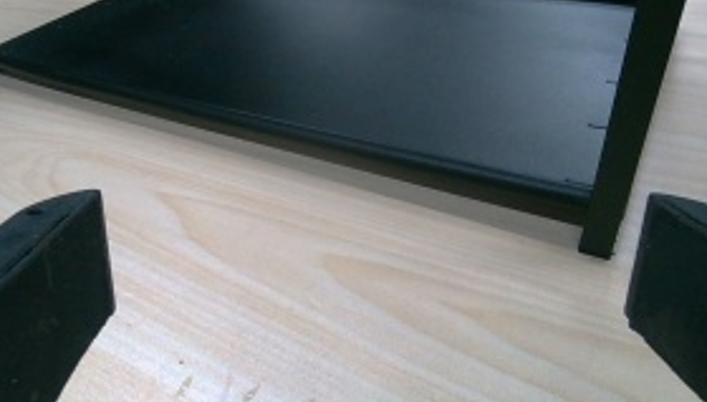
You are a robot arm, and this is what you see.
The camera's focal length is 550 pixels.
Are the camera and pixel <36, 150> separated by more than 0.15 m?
Yes.

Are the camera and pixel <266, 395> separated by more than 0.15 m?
Yes.

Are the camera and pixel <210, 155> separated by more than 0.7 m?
No.

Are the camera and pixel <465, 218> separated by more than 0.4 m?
No.

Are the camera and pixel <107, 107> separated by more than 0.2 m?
Yes.

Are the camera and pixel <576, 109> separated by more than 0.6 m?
No.

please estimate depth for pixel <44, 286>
0.073 m.

